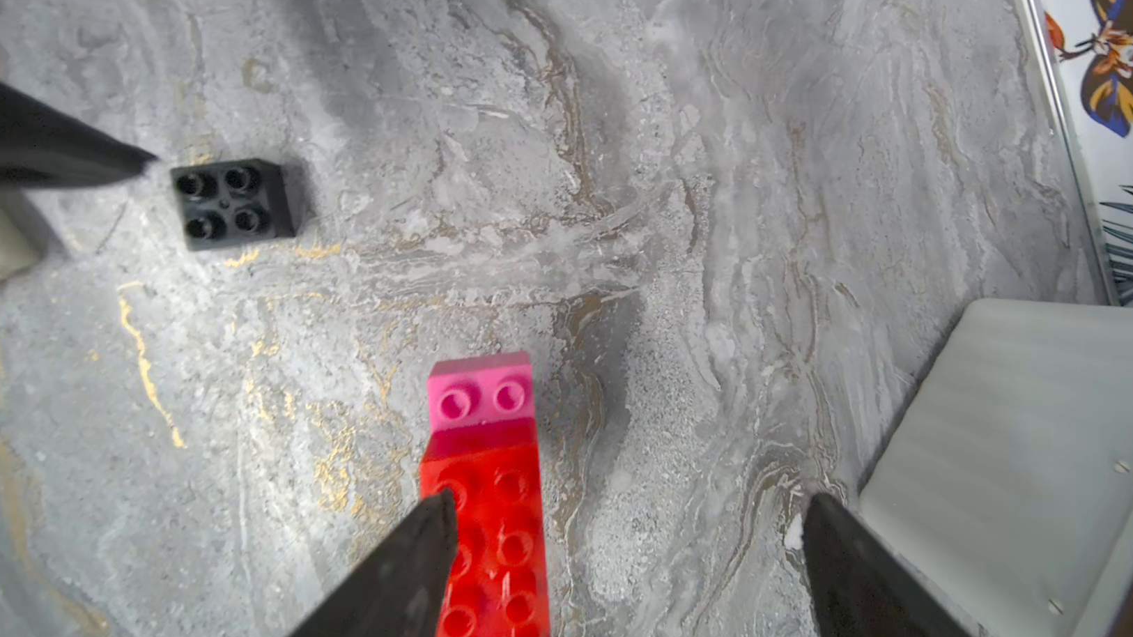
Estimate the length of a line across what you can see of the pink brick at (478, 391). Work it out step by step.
Real size ≈ 3.1 cm
Edges: (428, 398), (532, 385)
Size in pixels = √((532 - 428)² + (398 - 385)²) = 105 px
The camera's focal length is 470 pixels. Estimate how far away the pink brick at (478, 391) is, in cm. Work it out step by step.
Depth = focal length · real size / size in pixels = 470 · 3.1 / 105 = 13.9 cm
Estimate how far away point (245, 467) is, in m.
0.209
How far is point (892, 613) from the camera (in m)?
0.065
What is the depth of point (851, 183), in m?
0.302
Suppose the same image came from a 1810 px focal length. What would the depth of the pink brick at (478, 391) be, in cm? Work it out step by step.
Depth = focal length · real size / size in pixels = 1810 · 3.1 / 105 = 53.4 cm
